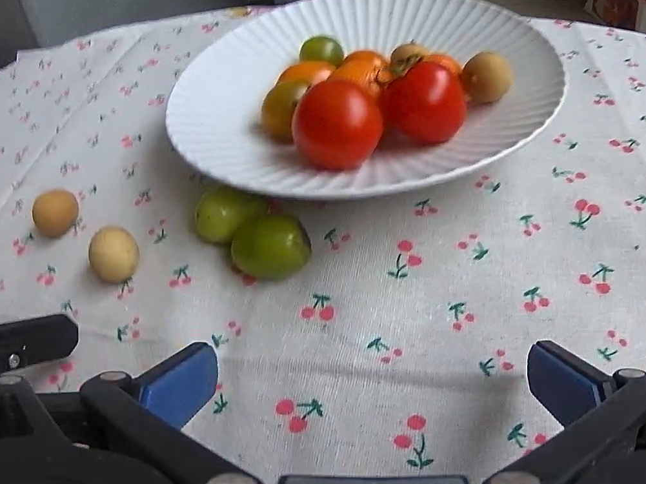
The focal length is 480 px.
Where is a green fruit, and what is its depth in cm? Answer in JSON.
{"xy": [270, 246], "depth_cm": 19.0}
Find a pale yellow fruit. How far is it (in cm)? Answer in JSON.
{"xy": [112, 246], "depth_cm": 19.3}
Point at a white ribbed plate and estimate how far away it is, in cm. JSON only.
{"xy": [213, 111], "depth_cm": 24.0}
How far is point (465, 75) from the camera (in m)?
0.226
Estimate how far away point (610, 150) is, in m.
0.236
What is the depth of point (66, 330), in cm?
16.1
